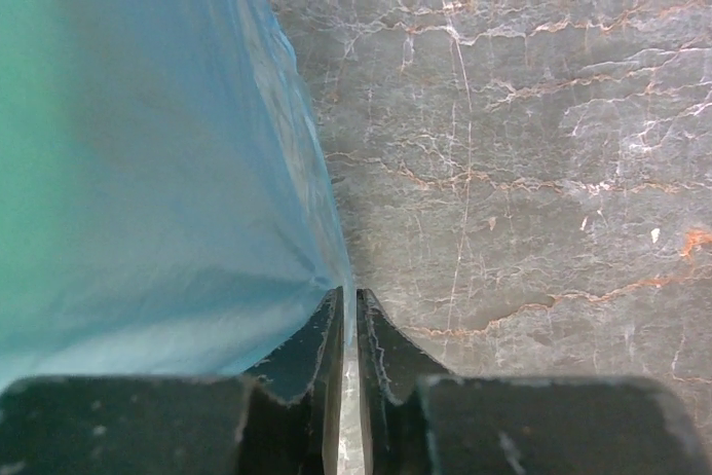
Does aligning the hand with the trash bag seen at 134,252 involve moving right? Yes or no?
No.
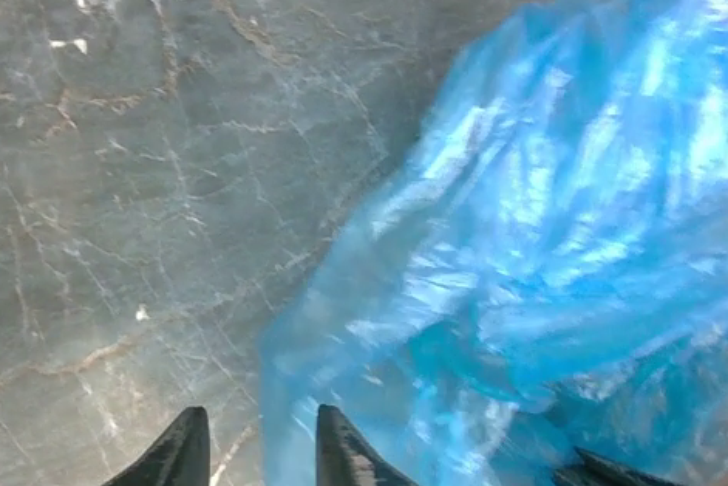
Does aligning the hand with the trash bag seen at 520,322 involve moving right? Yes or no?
Yes.
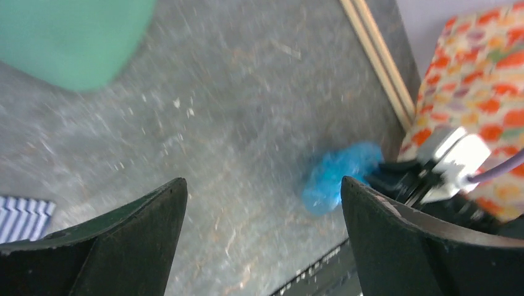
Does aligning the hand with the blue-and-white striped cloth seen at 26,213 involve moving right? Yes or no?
No.
